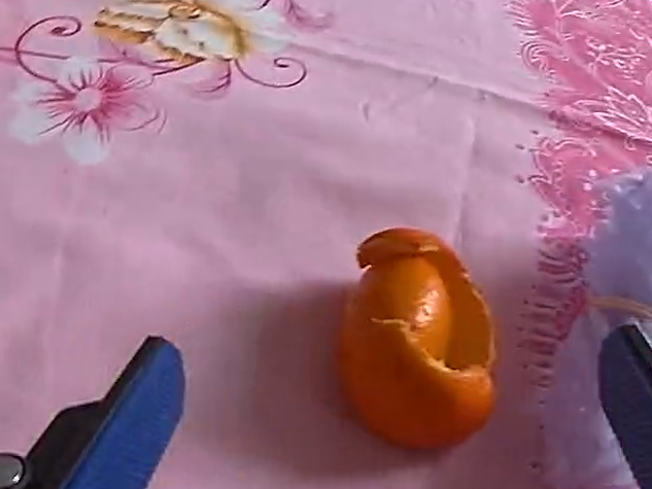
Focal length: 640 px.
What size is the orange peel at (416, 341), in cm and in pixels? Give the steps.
Physical span ≈ 6.6 cm
Opposite edges: (414, 448), (419, 231)
Span in pixels = sqrt((419 - 414)^2 + (448 - 231)^2) = 217 px
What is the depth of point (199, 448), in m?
0.161
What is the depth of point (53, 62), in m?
0.254
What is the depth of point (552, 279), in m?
0.243
